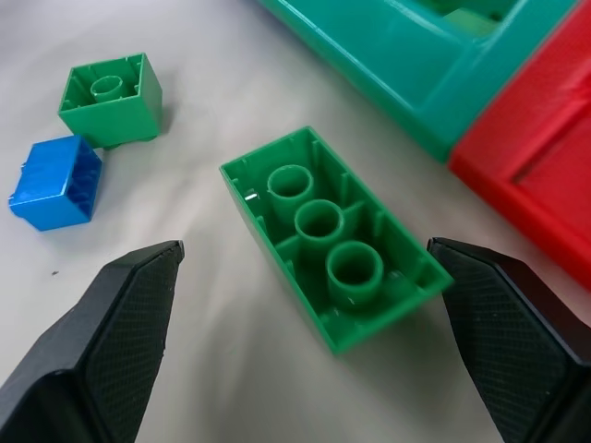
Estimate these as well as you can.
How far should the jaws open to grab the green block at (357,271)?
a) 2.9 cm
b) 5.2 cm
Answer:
a
